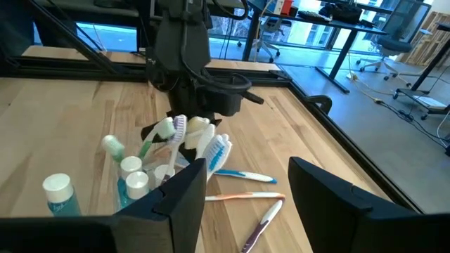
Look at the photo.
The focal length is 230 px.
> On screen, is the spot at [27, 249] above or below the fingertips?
Below.
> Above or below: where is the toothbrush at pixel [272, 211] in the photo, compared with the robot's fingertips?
Below.
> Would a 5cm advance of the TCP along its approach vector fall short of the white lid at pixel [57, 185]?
Yep.
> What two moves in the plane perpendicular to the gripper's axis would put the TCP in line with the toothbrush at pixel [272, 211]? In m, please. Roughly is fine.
Right: 0.05m and down: 0.19m.
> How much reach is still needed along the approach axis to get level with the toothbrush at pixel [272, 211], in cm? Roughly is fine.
18cm.
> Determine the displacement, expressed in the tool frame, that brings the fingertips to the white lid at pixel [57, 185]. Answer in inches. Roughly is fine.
Left: 7in, down: 3in and forward: 4in.
